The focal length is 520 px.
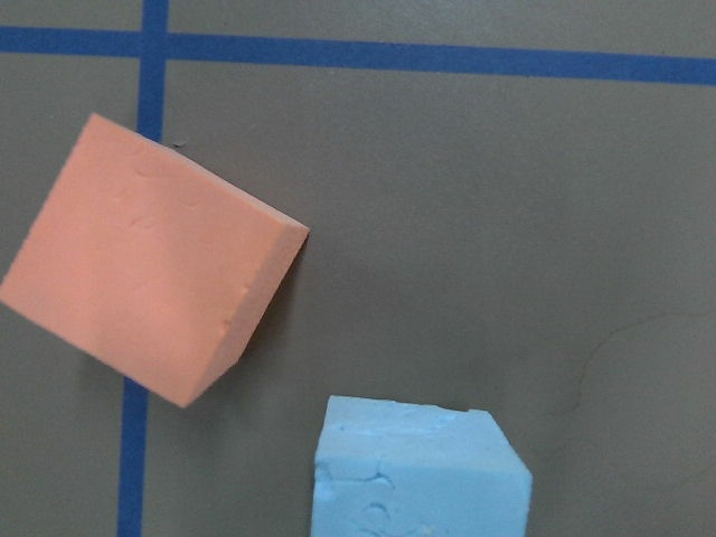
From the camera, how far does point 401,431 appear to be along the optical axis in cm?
16.2

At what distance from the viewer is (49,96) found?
19.8cm

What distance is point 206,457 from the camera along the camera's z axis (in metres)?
0.20

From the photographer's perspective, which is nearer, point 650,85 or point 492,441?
point 492,441

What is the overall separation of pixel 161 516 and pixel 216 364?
0.10 metres

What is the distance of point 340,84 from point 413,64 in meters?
0.03

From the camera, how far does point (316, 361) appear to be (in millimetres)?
200

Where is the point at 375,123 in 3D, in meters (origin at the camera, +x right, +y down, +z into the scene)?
(0.006, -0.054, 0.196)

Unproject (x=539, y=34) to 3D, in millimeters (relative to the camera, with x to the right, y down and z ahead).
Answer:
(68, -87, 193)

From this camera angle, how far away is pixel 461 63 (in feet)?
0.64

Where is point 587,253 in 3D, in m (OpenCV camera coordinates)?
(0.087, -0.005, 0.196)

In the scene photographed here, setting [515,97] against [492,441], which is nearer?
[492,441]

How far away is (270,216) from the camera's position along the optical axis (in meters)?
0.14

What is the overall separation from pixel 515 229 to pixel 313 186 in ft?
0.26

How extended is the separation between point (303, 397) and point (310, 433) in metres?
0.01

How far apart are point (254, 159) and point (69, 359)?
0.11 meters

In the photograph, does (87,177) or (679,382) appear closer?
(87,177)

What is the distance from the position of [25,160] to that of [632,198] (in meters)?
0.23

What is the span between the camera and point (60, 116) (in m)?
0.20

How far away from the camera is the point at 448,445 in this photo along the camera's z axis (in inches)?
5.99

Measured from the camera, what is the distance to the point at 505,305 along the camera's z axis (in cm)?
19.8
